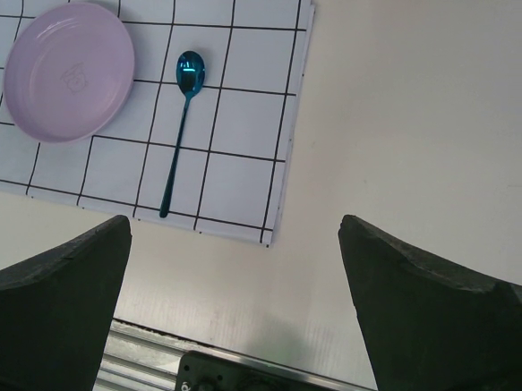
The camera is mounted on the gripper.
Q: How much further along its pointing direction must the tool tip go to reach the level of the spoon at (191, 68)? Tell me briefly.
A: Approximately 291 mm.
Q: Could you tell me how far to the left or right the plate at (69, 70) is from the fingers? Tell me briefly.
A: About 232 mm to the left, I think.
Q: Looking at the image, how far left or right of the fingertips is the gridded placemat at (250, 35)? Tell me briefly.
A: Estimate: 19 mm to the right.
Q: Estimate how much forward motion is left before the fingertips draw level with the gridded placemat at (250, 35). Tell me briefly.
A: 340 mm in the pointing direction.
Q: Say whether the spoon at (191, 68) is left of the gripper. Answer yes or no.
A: yes
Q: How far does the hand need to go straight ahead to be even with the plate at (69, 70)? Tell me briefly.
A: About 348 mm, forward only.
